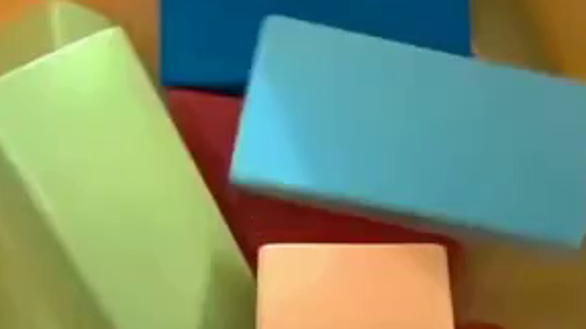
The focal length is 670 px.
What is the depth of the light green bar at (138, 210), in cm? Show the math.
True size ≈ 3.1 cm
Opposite edges: (29, 269), (200, 178)
Size in pixels = √((200 - 29)² + (269 - 178)²) = 194 px
Depth = focal length · true size / size in pixels = 670 · 3.1 / 194 = 10.7 cm
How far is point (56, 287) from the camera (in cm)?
10.4
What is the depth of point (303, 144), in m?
0.099
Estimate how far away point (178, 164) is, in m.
0.106
